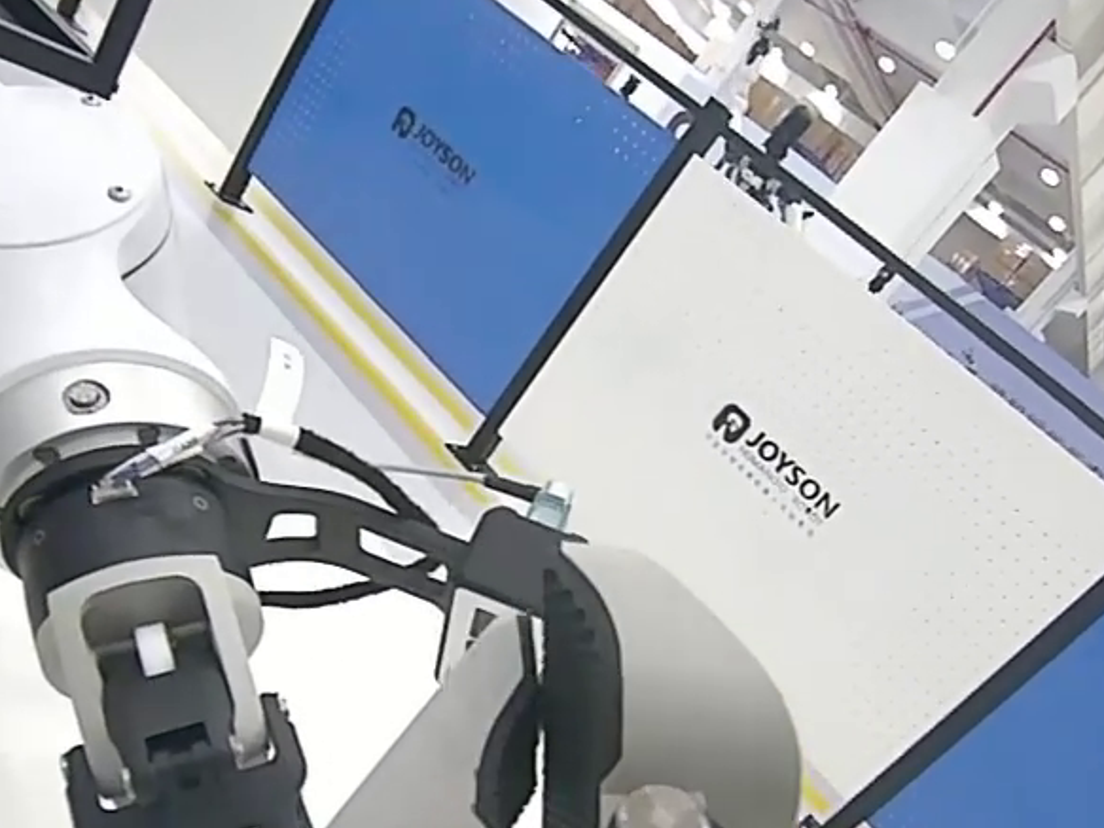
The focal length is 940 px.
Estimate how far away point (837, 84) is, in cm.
453.7
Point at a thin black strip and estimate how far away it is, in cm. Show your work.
Pixel: (707, 122)
Opposite edges: (464, 461), (722, 107)
Apparent size = sqrt((722 - 464)^2 + (461 - 107)^2) = 438 px
Physical size: about 77.3 cm
Distance = focal length * physical size / apparent size = 940 * 77.3 / 438 = 165.9 cm
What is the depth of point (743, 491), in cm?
157.3
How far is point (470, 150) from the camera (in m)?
1.82
